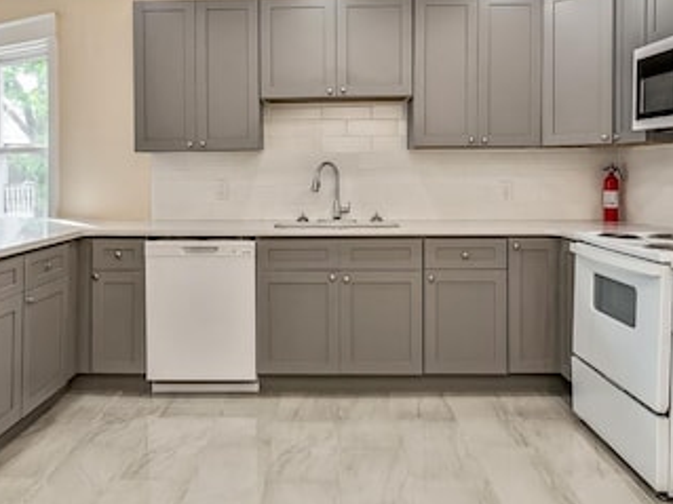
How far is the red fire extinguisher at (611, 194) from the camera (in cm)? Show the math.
Edges: (612, 165), (610, 224)
True size ≈ 35.0 cm
Apparent size = √((612 − 610)² + (224 − 165)²) = 59 px
Focal length ≈ 700 px
Distance = focal length × true size ÷ apparent size = 700 × 35.0 ÷ 59 = 415.3 cm
